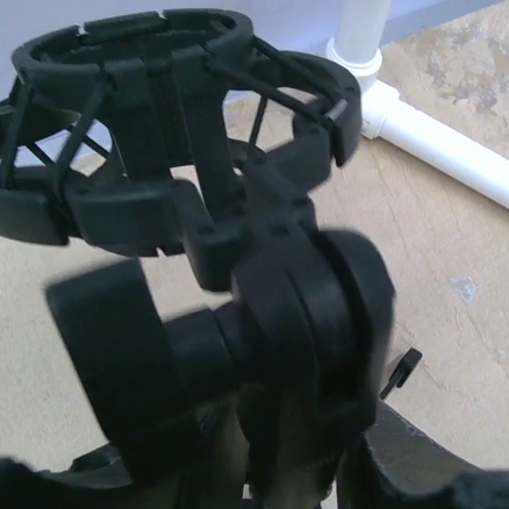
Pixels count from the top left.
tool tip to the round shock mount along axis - 26 mm.
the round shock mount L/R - Left.
